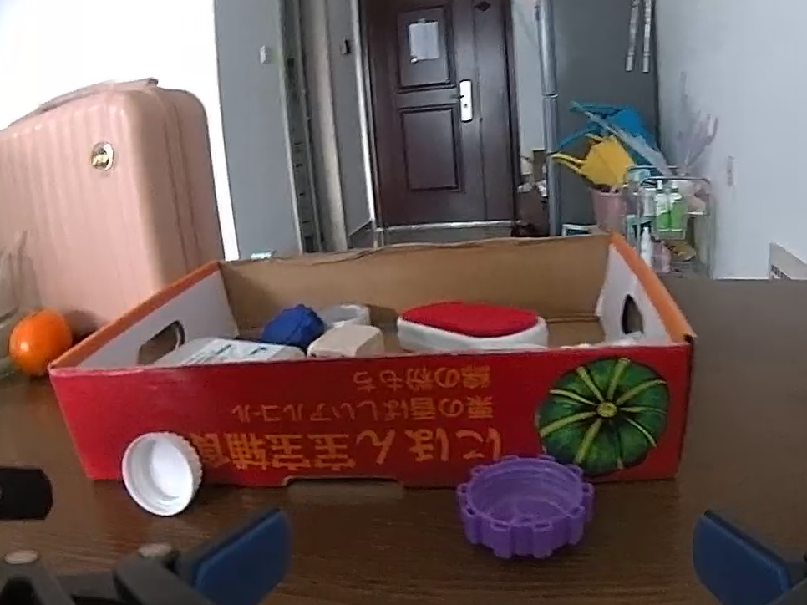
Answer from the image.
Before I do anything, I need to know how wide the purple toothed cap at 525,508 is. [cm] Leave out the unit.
5.4
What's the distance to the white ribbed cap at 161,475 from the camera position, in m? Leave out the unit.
0.280
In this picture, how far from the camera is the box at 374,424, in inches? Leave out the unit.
11.0
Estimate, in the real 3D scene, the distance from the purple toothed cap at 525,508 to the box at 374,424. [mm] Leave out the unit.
80
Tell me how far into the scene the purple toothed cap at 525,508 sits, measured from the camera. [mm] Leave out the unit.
249
